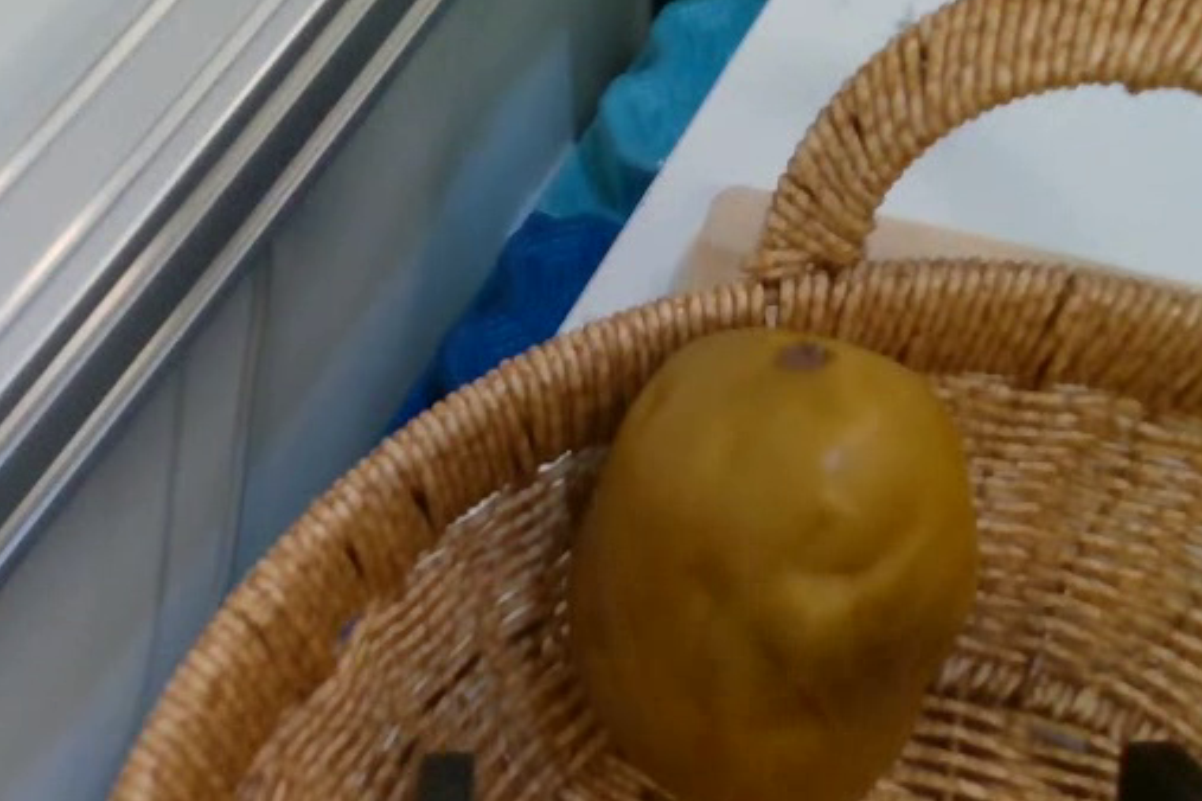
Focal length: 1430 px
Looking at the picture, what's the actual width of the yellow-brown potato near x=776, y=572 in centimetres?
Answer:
6.2
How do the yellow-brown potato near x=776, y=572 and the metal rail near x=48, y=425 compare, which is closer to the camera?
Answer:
yellow-brown potato
